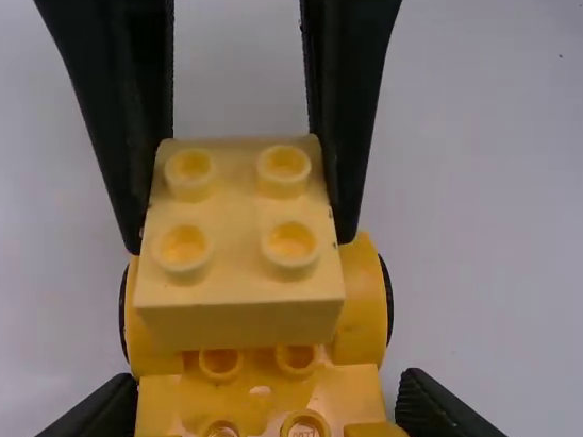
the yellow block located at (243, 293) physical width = 3 centimeters
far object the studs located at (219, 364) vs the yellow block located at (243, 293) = the studs
